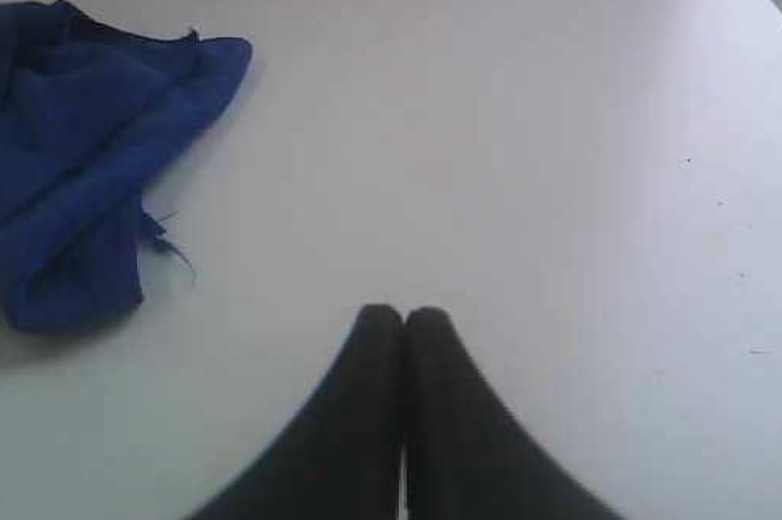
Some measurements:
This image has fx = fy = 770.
- How far away along the pointing direction is the blue towel at <45, 112> from the gripper fingertips? Tell me briefly.
- Roughly 316mm.
- What lateral correction lines the TCP up with the blue towel at <45, 112>? Tell me briefly.
- Just about 195mm to the left.
